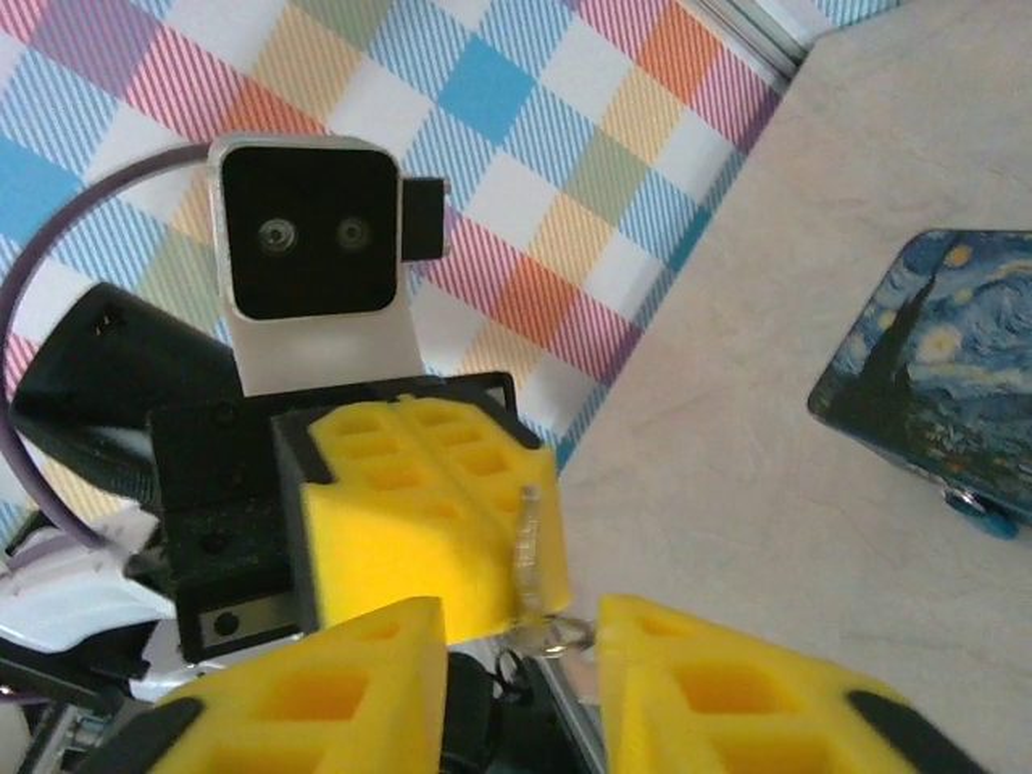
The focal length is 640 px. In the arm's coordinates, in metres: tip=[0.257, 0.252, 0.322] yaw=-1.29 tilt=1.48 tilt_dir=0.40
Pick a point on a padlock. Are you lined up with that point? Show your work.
Padlock: at (977, 511)
Spot straight below the gripper: right of the image
Gap right in the image ≈ 0.015 m (as if seen from straight overhead; perspective puts the point's pixel left of the landing spot)
Gap up in the image ≈ 0.172 m
Image right, in the arm's axes = (cos(yaw), sin(yaw)) = (cos(-1.29), sin(-1.29)) = (0.277, -0.961)
Image up, in the arm's axes = (-sin(yaw), cos(yaw)) = (0.961, 0.277)
Move = gap right × image right + gap up × image up = 0.015 × (0.277, -0.961) + 0.172 × (0.961, 0.277) = (0.169, 0.033) m
New position = tip + move = (0.257, 0.252) + (0.169, 0.033) = (0.426, 0.285) m
Length of the move = √(0.169² + 0.033²) = 0.172 m
Lined up (within 0.02 m)? 0.172 ≥ 0.02, so no
